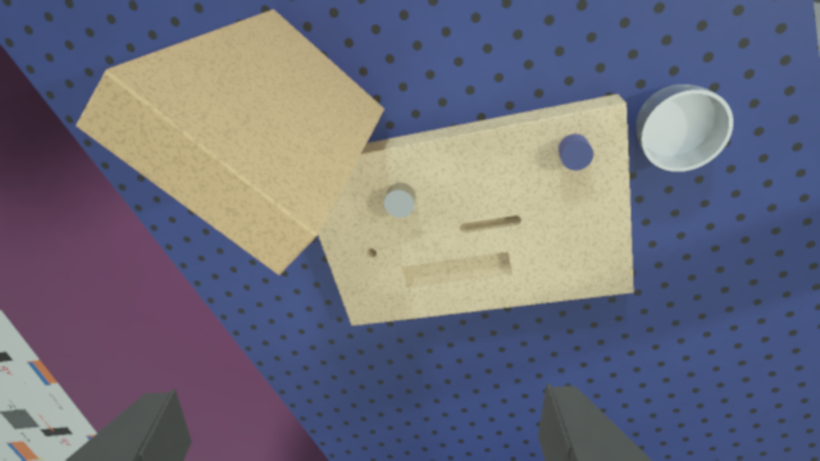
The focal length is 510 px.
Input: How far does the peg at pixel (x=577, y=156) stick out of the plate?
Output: 12 mm
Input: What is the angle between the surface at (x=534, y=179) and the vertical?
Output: 90°
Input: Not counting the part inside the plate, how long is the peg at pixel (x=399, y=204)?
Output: 11 mm
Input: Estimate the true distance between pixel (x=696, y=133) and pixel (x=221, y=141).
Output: 257 mm
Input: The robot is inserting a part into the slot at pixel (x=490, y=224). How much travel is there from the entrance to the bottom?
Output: 9 mm
